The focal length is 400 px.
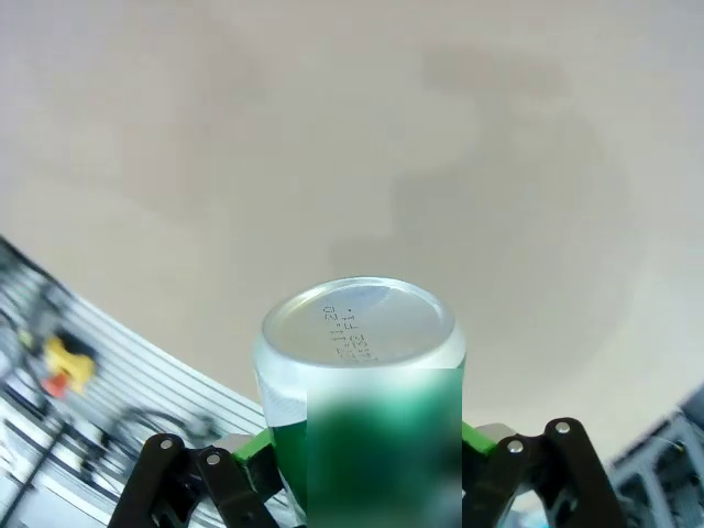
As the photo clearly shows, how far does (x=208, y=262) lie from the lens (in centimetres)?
28.7

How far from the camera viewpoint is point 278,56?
0.210 meters

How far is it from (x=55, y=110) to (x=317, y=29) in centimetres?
22.2

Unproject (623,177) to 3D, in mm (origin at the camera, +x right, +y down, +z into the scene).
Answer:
(172, -62, 215)

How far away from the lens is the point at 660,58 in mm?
173

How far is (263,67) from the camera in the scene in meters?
0.214

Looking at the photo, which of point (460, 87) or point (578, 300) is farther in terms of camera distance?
point (578, 300)

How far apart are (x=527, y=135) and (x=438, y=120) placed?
0.055 m

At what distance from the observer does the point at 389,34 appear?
0.647 ft

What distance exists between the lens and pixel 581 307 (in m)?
0.264

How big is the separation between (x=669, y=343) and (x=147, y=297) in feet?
1.488

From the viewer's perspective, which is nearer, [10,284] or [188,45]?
[188,45]

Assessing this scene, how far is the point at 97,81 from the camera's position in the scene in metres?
0.225

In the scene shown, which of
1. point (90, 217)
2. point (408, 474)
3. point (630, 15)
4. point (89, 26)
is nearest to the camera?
point (408, 474)

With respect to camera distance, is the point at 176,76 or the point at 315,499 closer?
the point at 315,499

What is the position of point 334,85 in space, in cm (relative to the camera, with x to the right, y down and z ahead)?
(-1.3, -10.9, 21.6)

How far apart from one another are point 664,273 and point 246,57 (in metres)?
0.327

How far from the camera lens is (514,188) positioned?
0.232 meters

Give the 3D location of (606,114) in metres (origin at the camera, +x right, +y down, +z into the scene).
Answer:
(0.153, -0.097, 0.199)

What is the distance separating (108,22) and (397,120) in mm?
215

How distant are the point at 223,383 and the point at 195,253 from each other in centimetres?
13.5

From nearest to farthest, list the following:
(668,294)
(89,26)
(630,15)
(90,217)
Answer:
(630,15) < (89,26) < (668,294) < (90,217)

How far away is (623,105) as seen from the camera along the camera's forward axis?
19.4 cm
